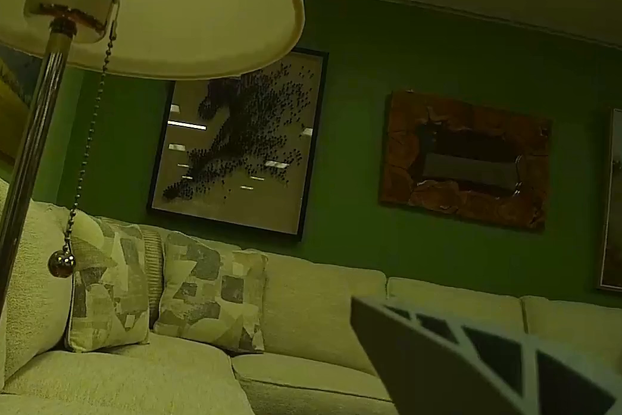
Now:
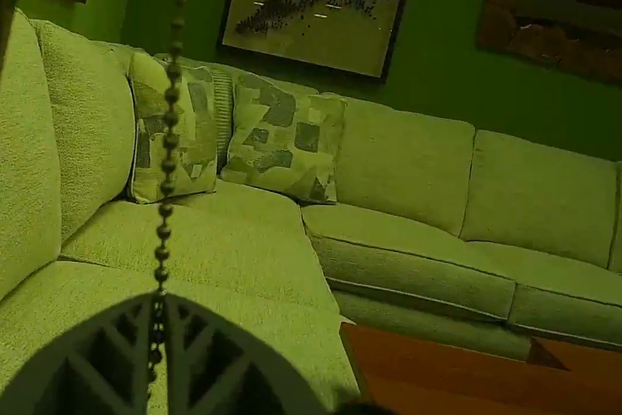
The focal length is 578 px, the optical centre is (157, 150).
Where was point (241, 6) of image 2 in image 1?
[168, 175]
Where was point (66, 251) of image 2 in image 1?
[8, 387]
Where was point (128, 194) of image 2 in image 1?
[65, 343]
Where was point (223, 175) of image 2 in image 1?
[155, 328]
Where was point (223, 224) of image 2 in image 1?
[156, 369]
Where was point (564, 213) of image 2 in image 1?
hidden
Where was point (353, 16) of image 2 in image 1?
[269, 182]
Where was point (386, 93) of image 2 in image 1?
[303, 248]
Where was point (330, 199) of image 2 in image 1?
[258, 348]
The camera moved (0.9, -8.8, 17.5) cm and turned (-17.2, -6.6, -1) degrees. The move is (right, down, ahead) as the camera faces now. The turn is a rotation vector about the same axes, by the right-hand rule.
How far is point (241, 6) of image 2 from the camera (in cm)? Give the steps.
Match in image 1: (168, 175)
Lens distortion: small
Corrected for the turn = (168, 175) rotated by (17.2, 6.6, 1) degrees = (238, -2)
Parallax in y = -2 - 6 = -8 px, too small to triangulate
Depth: about 262.2 cm
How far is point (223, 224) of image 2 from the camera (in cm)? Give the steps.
Match in image 1: (156, 369)
Lens distortion: small
Corrected for the turn = (156, 369) rotated by (17.2, 6.6, 1) degrees = (219, 187)
Parallax in y = 187 - 224 = -37 px
Pixels from centre = 187 - 150 = 37 px
Depth = (focal length * move down - pixels from centre * move ahead) / parallax = (578 * (-8.8) - 37 * 17.5) / (-37) = (-5086.4 - 647.5) / (-37) = -5733.9 / (-37) = 155.0 cm
